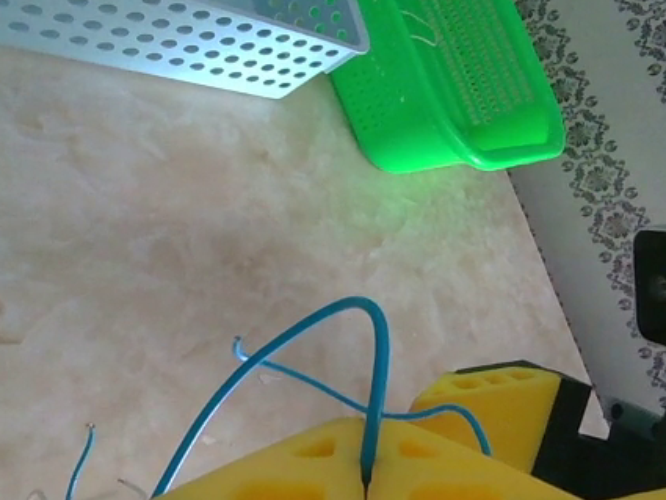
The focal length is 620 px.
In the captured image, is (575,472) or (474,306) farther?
(474,306)

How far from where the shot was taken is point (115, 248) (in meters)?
0.323

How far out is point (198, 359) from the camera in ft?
1.099

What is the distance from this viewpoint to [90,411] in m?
0.286

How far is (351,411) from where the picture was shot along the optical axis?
0.402 m

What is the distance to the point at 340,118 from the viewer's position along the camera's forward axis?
1.671 ft

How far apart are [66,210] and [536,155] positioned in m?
0.384

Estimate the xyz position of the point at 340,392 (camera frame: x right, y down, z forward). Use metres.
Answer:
(0.005, 0.091, 0.400)

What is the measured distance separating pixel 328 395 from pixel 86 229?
17.6 centimetres

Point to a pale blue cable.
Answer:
[380, 359]

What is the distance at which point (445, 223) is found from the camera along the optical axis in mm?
570

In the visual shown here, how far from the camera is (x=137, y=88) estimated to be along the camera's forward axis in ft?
1.209

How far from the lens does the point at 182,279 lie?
0.345 m

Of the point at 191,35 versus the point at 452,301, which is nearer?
the point at 191,35

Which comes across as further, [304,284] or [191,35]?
[304,284]

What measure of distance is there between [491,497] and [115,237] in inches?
11.34

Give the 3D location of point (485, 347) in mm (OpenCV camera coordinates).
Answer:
(135, 86, 544)

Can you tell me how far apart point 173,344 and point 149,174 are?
0.098 metres
